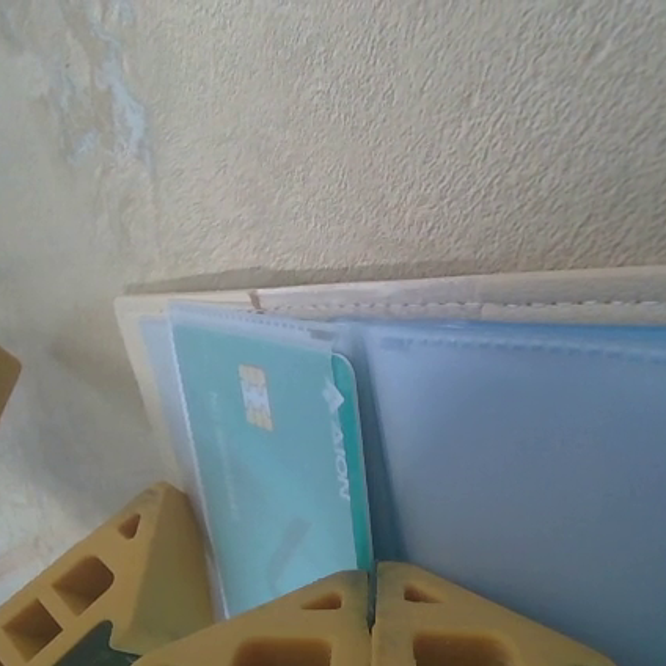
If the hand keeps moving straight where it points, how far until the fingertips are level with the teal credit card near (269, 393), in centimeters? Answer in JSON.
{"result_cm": 2.7}
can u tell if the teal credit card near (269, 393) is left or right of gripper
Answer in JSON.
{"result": "left"}
